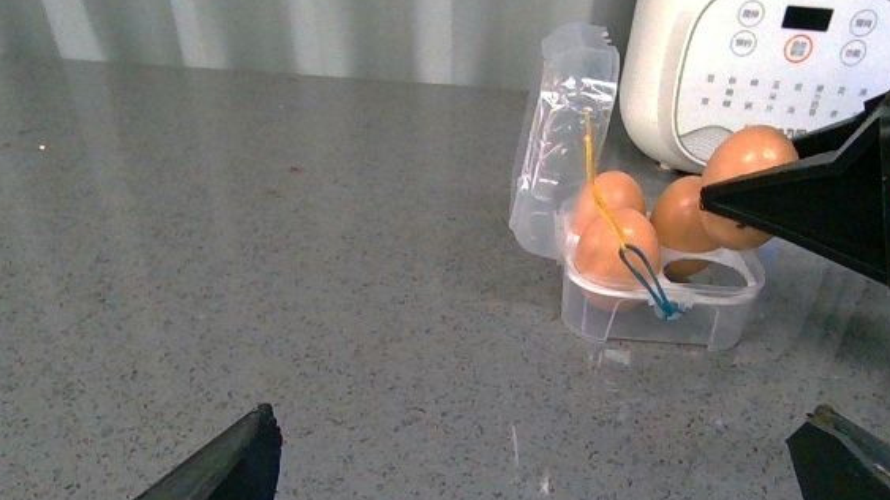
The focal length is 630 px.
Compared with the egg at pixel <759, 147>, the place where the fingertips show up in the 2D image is lower.
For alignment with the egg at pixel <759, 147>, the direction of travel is right.
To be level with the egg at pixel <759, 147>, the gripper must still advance 19.9 cm.
